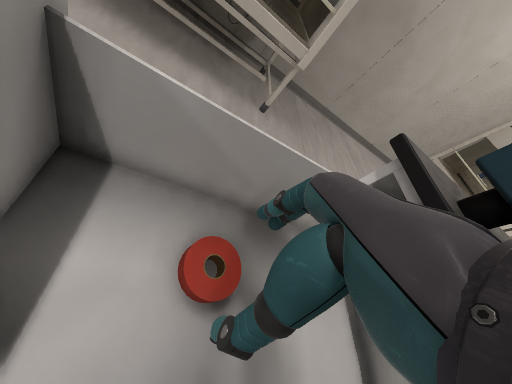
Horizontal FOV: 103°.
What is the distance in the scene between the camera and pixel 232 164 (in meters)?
0.230

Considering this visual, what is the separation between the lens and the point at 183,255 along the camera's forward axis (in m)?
0.219

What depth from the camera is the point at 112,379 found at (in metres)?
0.153

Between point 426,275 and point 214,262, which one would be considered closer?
point 426,275

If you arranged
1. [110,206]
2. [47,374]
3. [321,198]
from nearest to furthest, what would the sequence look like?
[321,198] < [47,374] < [110,206]

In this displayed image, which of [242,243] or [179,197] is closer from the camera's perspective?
[179,197]

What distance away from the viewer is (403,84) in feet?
8.282

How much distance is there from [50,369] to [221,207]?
0.658 feet

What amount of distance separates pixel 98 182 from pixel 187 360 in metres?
0.193

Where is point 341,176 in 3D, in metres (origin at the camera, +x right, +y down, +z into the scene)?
(0.047, -0.008, 0.111)

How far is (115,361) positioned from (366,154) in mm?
3652

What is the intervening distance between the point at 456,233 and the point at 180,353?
22.4 centimetres

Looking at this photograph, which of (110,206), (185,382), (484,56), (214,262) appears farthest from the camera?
(484,56)

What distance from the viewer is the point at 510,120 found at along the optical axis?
294.4 centimetres

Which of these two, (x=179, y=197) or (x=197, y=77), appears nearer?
(x=179, y=197)

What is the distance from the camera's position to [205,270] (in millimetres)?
232

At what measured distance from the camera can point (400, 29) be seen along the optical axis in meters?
2.069

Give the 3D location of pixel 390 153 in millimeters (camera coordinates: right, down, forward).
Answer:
(2308, -661, 3490)

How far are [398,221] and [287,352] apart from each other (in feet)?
0.848

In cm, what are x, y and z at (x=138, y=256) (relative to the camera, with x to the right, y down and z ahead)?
(-11.6, 6.4, 20.1)

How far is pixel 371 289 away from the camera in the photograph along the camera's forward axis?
0.056 m

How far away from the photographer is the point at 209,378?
7.39 inches

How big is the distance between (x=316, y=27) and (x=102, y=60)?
5.754 feet
